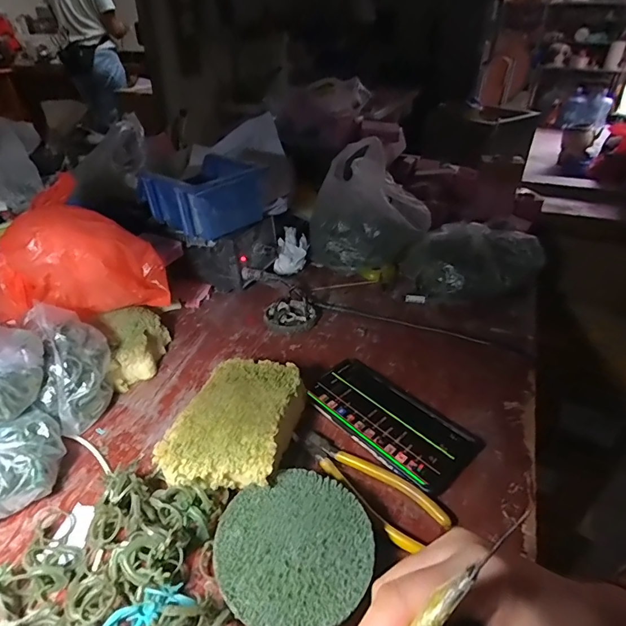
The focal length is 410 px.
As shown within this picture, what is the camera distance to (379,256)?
2.139 feet

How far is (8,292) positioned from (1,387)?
0.168 metres

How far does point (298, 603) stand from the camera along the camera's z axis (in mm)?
260

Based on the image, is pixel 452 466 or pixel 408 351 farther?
pixel 408 351

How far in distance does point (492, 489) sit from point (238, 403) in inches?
9.11

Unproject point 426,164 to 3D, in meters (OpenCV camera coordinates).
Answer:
(0.277, -0.363, 1.011)

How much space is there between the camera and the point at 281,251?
2.164ft

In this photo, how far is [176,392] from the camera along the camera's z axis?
17.65 inches

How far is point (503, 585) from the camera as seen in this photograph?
0.597ft

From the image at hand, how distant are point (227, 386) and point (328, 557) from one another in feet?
0.567

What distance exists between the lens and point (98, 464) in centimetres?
37.3

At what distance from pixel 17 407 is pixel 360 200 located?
47.8cm

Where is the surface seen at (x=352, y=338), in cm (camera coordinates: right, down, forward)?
(5.1, 3.2, 53.2)

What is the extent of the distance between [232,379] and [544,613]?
0.292 meters

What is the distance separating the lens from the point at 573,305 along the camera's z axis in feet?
2.287

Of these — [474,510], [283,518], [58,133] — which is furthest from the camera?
[58,133]

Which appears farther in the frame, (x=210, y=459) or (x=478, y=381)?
(x=478, y=381)

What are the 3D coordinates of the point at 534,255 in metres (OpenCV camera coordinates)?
(0.328, -0.086, 0.614)

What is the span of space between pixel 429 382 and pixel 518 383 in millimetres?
101

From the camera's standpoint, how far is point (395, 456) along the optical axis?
371 mm

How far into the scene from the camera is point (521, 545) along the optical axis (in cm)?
31.8

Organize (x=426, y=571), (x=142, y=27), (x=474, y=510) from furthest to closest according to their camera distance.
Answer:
(x=142, y=27)
(x=474, y=510)
(x=426, y=571)
